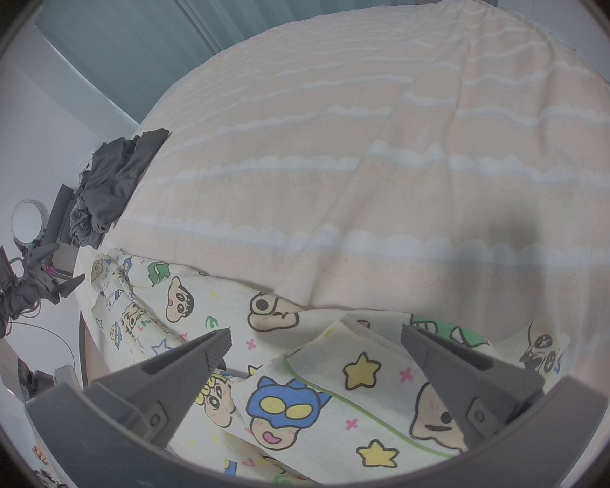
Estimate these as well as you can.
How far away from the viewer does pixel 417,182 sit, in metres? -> 0.117 m
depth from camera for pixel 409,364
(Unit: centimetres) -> 8.7 cm
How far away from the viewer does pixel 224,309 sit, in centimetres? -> 13.6 cm
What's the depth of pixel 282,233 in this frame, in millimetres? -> 146 mm
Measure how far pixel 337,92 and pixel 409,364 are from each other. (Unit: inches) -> 11.2 in
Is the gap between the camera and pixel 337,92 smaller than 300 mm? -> Yes
